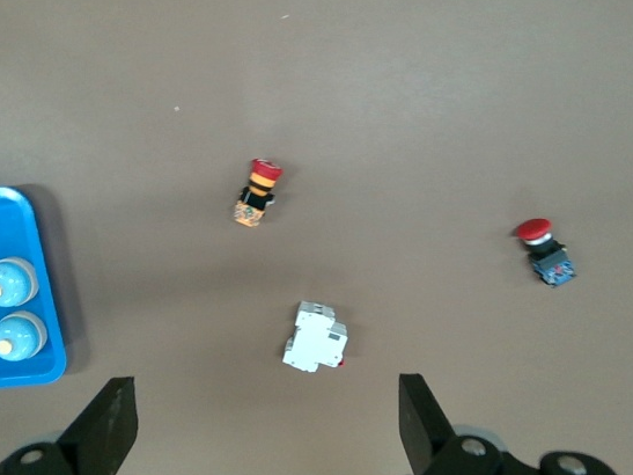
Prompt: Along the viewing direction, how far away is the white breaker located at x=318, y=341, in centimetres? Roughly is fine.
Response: 55 cm.

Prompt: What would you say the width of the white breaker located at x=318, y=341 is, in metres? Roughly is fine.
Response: 0.06 m.

